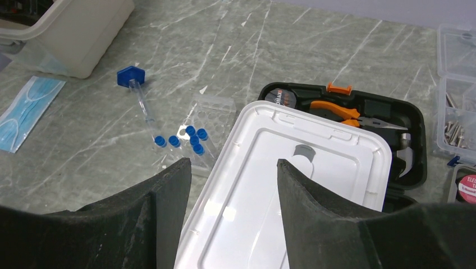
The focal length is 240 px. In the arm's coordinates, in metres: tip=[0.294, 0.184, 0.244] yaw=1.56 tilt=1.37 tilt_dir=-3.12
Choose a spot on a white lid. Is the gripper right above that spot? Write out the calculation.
White lid: pixel (232, 238)
Where the gripper would land: (260, 218)
Gap right in the image ≈ -0.037 m
Gap up in the image ≈ -0.024 m
Image right, in the arm's axes = (cos(yaw), sin(yaw)) = (cos(1.56), sin(1.56)) = (0.011, 1.000)
Image up, in the arm's axes = (-sin(yaw), cos(yaw)) = (-1.000, 0.011)
Move = gap right · image right + gap up · image up = -0.037 · (0.011, 1.000) + (-0.024) · (-1.000, 0.011) = (0.024, -0.037) m
Goal = tip + move = (0.294, 0.184) + (0.024, -0.037) = (0.318, 0.147) m
Distance to move = √(0.024² + (-0.037)²) = 0.044 m
Lined up (within 0.02 m)? 0.044 ≥ 0.02, so no
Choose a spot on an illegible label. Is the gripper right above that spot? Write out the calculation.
Illegible label: pixel (465, 190)
Where the gripper would land: (260, 218)
Gap right in the image ≈ 0.271 m
Gap up in the image ≈ 0.033 m
Image right, in the arm's axes = (cos(yaw), sin(yaw)) = (cos(1.56), sin(1.56)) = (0.011, 1.000)
Image up, in the arm's axes = (-sin(yaw), cos(yaw)) = (-1.000, 0.011)
Move = gap right · image right + gap up · image up = 0.271 · (0.011, 1.000) + 0.033 · (-1.000, 0.011) = (-0.030, 0.271) m
Goal = tip + move = (0.294, 0.184) + (-0.030, 0.271) = (0.264, 0.455) m
Distance to move = √((-0.030)² + 0.271²) = 0.273 m
Lined up (within 0.02 m)? 0.273 ≥ 0.02, so no
